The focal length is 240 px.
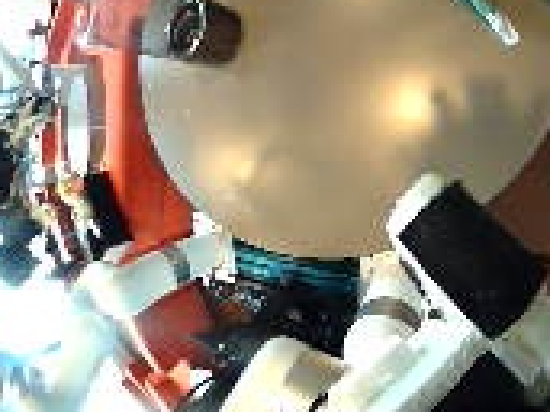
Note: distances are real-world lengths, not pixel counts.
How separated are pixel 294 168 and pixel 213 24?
273 mm

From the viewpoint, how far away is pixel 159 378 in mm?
1522

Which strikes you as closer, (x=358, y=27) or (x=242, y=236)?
(x=358, y=27)

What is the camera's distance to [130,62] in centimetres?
86.7

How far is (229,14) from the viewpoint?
347 millimetres

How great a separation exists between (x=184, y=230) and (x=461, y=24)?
1.547 metres

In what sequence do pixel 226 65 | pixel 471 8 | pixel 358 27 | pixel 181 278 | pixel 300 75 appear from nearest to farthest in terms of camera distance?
pixel 471 8 < pixel 358 27 < pixel 300 75 < pixel 226 65 < pixel 181 278

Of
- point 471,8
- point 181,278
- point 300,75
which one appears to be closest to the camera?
point 471,8

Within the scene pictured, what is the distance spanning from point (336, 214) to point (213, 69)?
14.07 inches

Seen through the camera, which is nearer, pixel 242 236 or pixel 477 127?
pixel 477 127

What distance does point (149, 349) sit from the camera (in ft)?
5.228

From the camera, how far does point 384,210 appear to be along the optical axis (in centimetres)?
32.1

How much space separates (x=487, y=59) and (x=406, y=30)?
113mm

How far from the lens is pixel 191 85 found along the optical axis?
0.470m

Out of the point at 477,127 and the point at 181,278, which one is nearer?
the point at 477,127

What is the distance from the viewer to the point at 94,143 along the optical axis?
1882 mm

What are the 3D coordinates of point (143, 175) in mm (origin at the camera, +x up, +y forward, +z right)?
(132, 1078, -625)

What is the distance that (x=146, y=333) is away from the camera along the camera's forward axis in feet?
5.258

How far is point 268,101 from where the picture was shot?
0.380 meters

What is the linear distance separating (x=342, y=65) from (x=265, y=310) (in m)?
0.454

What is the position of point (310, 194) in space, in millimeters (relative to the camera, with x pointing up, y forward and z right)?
(18, 381, 56)

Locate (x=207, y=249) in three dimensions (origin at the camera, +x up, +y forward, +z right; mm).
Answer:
(-106, 587, -165)

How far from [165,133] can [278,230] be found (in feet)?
1.208
